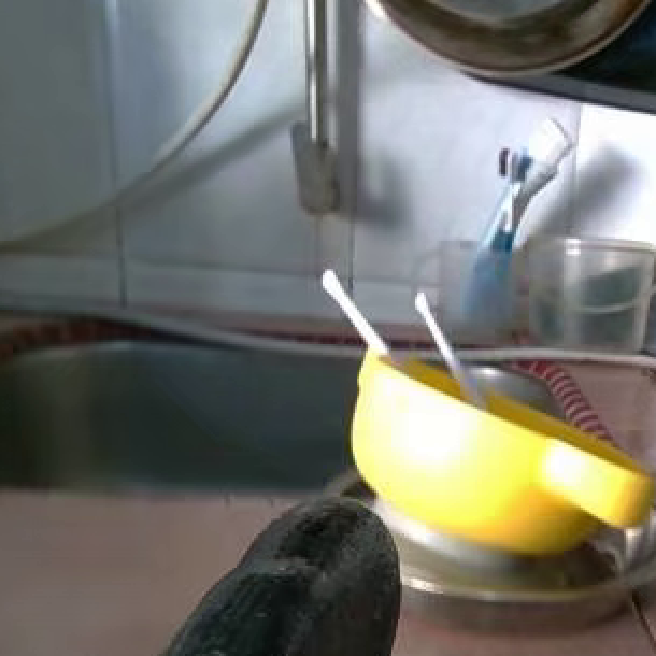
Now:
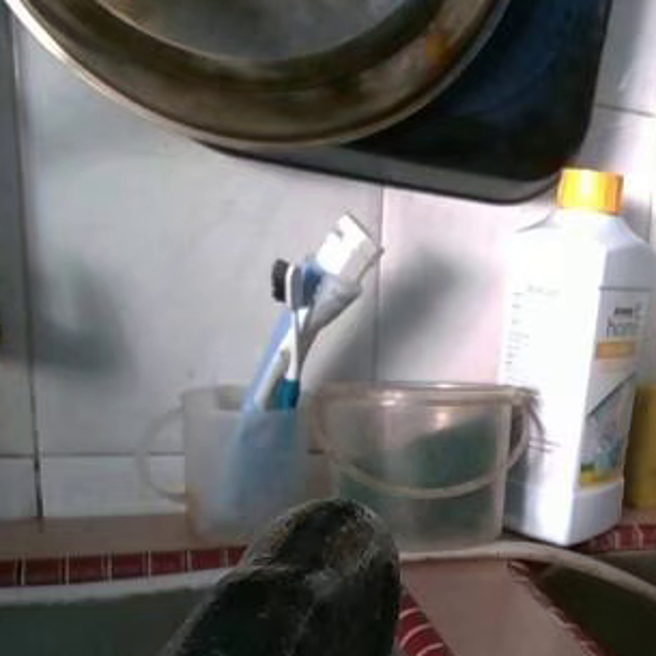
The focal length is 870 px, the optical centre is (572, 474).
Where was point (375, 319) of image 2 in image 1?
[570, 196]
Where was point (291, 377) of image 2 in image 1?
[507, 230]
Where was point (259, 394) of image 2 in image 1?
[486, 241]
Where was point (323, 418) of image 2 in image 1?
[527, 261]
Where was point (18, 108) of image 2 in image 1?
[359, 53]
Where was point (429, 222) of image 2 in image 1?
[613, 129]
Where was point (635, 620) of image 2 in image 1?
out of view
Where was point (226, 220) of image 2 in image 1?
[476, 125]
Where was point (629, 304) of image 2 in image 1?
out of view
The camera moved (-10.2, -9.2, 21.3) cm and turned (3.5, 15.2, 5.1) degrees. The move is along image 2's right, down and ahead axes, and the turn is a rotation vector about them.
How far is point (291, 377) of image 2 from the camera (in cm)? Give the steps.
Match in image 1: (507, 230)
Lens distortion: small
Without the rotation = (507, 230) rotated by (-3.5, -15.2, -5.1) degrees = (247, 291)
Shift in y = 291 - 377 = -86 px
Pixels from centre = 291 - 474 = -183 px
Depth = (focal length * move down - pixels from centre * move ahead) / shift = (870 * (-9.2) - (-183) * 21.3) / (-86) = (-8004 - (-3897.9)) / (-86) = -4106.1 / (-86) = 47.7 cm
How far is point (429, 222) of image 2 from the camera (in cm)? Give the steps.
Match in image 1: (613, 129)
Lens distortion: small
Without the rotation = (613, 129) rotated by (-3.5, -15.2, -5.1) degrees = (352, 189)
Shift in x = 352 - 429 = -77 px
Pixels from centre = 352 - 572 = -220 px
Depth = (focal length * move right - pixels from centre * move ahead) / shift = (870 * (-10.2) - (-220) * 21.3) / (-77) = (-8874 - (-4686)) / (-77) = -4188 / (-77) = 54.4 cm
